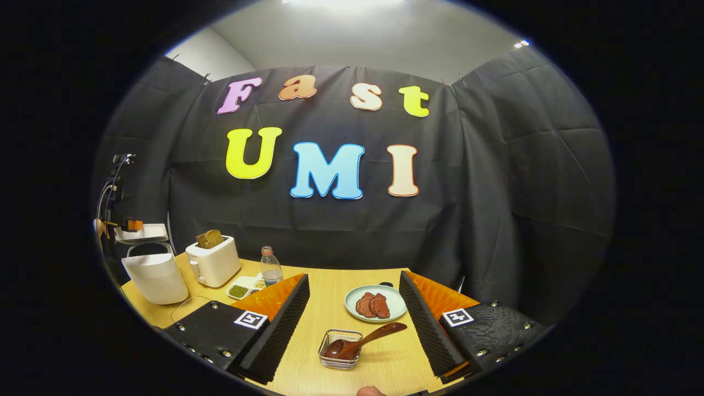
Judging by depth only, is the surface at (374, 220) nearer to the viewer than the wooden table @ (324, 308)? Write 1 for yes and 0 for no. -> 0
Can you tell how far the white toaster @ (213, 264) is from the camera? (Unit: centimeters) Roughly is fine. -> 44 centimeters
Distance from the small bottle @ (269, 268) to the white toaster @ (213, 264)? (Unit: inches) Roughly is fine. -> 10 inches
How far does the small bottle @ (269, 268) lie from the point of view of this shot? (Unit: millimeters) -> 439 millimeters
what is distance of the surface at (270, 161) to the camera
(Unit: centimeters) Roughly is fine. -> 86 centimeters
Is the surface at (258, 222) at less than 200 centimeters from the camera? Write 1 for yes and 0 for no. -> 1
